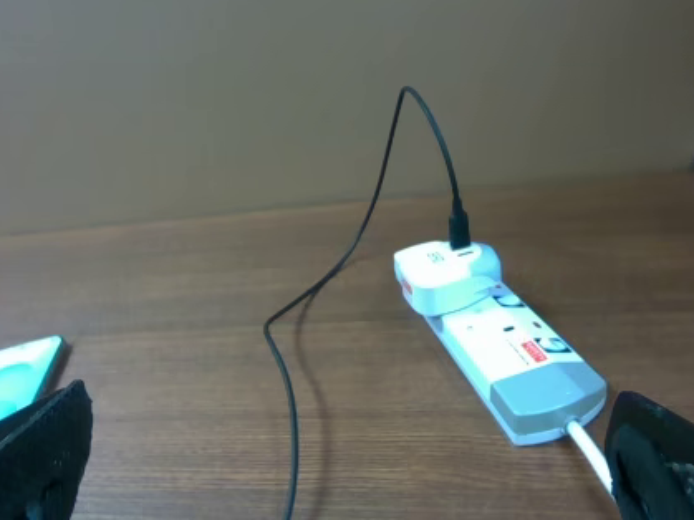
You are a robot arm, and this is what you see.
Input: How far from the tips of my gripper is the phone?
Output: 0.414 metres
